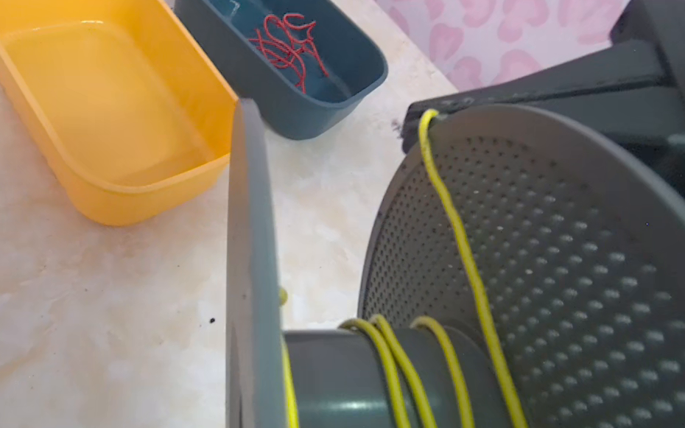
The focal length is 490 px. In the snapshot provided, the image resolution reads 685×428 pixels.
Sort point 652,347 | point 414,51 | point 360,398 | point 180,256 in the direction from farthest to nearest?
point 414,51
point 180,256
point 360,398
point 652,347

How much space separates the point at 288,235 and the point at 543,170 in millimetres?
362

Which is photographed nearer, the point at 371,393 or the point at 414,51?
the point at 371,393

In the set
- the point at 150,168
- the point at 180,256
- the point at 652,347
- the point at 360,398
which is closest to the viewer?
the point at 652,347

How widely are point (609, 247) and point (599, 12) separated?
0.695 metres

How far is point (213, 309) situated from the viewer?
1.263ft

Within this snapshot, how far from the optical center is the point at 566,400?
0.343 ft

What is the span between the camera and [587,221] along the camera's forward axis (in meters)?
0.102

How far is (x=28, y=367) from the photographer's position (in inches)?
11.69

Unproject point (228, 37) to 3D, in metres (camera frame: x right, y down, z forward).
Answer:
(-0.117, -0.167, 0.484)

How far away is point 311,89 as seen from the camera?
587 mm

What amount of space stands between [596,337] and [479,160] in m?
0.053

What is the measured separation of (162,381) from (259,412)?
306mm

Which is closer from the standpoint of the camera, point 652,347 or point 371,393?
point 652,347

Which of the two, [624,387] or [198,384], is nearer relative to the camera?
[624,387]

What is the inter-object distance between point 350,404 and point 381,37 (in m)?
0.689

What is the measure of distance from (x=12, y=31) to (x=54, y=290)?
0.802ft

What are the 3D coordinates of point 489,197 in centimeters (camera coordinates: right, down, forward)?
(3.5, -0.4, 13.3)

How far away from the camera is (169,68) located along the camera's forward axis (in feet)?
1.522

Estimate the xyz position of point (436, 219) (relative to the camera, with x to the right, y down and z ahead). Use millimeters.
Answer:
(28, 1, 162)

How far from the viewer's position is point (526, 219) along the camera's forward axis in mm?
119

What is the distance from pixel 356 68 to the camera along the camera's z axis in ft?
1.979

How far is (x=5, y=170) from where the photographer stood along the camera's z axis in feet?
1.157
